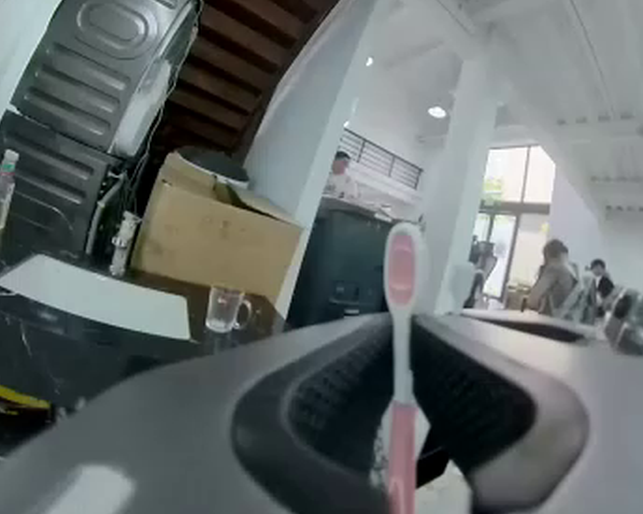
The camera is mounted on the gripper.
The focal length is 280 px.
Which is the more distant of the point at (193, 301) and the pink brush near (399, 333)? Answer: Probably the point at (193, 301).
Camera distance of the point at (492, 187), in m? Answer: 3.590 m, roughly.
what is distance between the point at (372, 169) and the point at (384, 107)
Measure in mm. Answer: My estimate is 821 mm.
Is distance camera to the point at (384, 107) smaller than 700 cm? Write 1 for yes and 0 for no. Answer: 1
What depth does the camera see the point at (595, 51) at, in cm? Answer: Looks like 108.6 cm.
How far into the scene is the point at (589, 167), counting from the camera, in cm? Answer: I'd say 276.2 cm.
